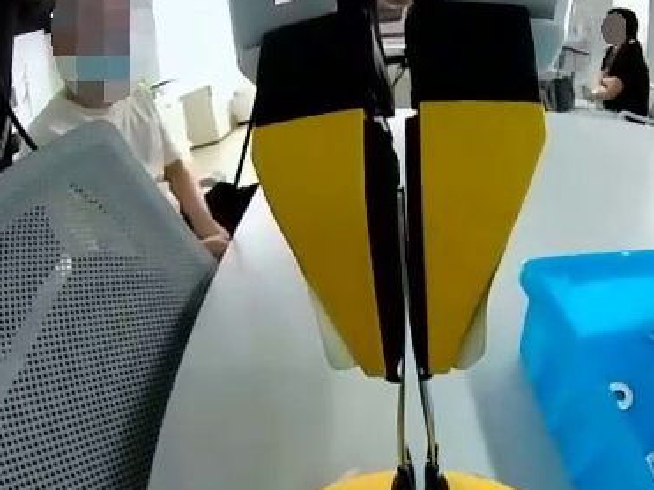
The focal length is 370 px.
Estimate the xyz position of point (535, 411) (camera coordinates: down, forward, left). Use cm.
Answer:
(7.3, 13.4, -9.0)

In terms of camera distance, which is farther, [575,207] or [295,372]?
[575,207]

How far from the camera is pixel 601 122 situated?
1.951ft

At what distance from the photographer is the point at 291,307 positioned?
0.753ft

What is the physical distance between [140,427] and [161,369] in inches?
1.73

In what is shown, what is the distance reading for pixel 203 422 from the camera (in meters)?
0.166

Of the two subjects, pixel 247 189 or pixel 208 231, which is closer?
pixel 208 231

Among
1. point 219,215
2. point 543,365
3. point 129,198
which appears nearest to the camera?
point 543,365

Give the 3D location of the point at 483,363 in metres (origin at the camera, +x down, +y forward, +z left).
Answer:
(0.058, 0.165, -0.076)

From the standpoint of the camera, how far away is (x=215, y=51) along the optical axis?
3.849m

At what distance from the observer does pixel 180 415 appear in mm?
172

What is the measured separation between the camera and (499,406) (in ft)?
0.467

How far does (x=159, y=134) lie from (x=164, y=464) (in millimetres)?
863

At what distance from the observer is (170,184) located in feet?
2.948

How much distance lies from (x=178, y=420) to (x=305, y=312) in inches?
3.88

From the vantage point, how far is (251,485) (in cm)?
13.3

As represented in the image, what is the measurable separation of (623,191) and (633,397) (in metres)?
0.295
